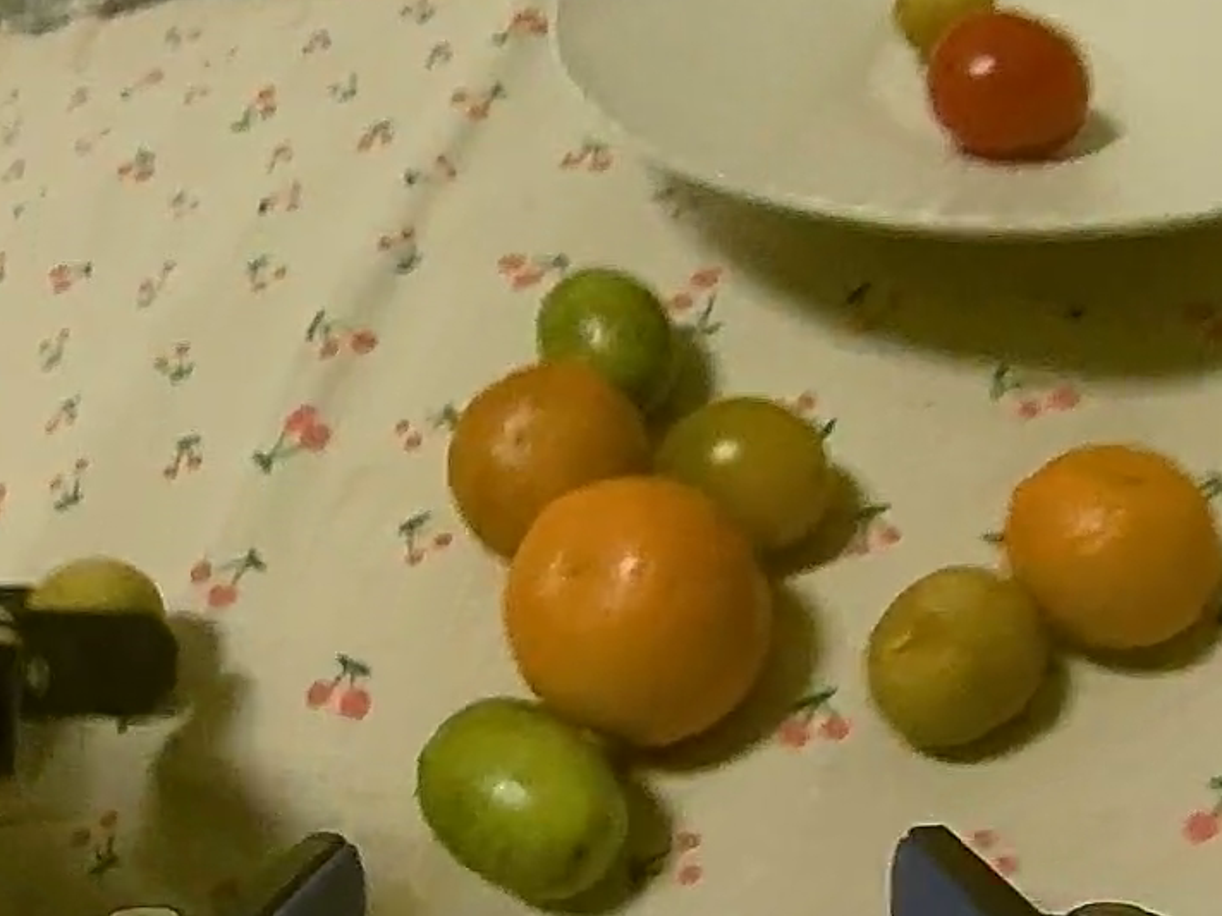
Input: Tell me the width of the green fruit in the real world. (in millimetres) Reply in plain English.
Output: Around 36mm across.
